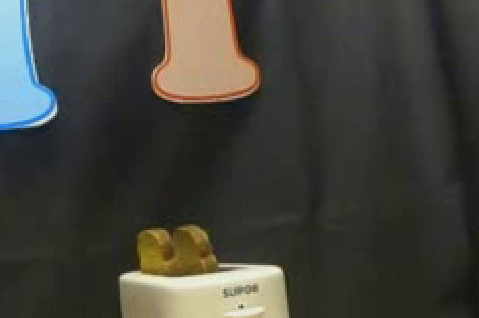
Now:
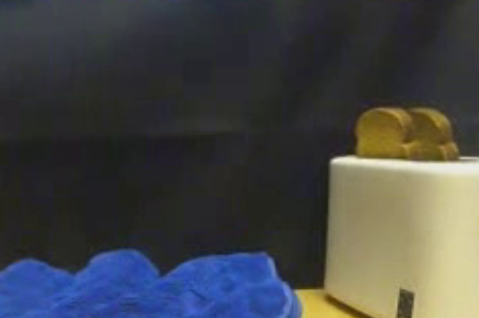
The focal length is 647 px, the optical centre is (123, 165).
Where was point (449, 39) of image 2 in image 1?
[244, 147]
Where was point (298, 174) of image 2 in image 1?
[101, 288]
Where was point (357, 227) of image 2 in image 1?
out of view
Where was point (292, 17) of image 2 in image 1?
[87, 148]
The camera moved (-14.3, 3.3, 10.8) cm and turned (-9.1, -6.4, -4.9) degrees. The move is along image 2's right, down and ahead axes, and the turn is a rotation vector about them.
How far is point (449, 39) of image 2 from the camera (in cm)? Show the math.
Same point in image 1: (244, 147)
Lens distortion: too large to triangulate
Estimated depth ≈ 70.6 cm
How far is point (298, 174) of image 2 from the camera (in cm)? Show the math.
Same point in image 1: (101, 288)
Lens distortion: too large to triangulate
Estimated depth ≈ 70.4 cm
